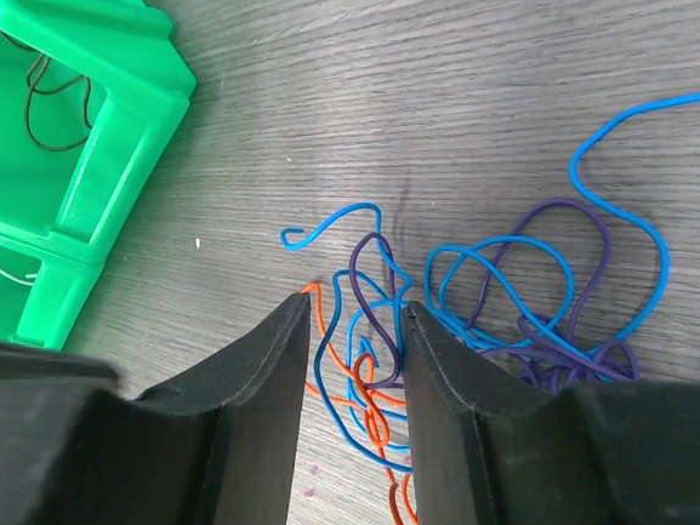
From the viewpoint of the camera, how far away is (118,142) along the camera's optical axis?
0.206 meters

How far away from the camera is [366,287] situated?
0.619 ft

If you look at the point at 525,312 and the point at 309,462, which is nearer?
the point at 525,312

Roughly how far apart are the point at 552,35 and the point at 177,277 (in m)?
0.221

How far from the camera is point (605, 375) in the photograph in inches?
5.22

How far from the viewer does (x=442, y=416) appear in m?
0.074

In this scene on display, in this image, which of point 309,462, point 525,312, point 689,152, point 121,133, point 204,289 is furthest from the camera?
point 204,289

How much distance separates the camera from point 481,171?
0.152 m

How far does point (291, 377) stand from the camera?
117mm

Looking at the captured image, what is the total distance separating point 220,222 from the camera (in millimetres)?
238

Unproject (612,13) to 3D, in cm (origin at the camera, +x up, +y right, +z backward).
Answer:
(6.6, 6.9, -12.1)

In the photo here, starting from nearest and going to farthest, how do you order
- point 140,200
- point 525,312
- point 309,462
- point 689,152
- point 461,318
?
point 689,152 → point 525,312 → point 461,318 → point 309,462 → point 140,200

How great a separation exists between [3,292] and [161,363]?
129mm

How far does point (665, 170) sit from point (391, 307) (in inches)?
3.92

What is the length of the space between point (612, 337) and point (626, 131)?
5.9 centimetres

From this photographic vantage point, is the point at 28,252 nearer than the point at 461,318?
No

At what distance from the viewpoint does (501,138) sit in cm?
14.5

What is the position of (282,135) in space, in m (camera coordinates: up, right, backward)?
(0.054, -0.029, -0.200)

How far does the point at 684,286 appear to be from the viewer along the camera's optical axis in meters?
0.124

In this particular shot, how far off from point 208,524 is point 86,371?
0.121 metres

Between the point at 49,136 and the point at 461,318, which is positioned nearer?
the point at 461,318

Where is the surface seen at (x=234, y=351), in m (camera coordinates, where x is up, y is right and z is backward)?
(-0.018, -0.024, -0.098)

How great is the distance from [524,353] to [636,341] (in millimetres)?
31
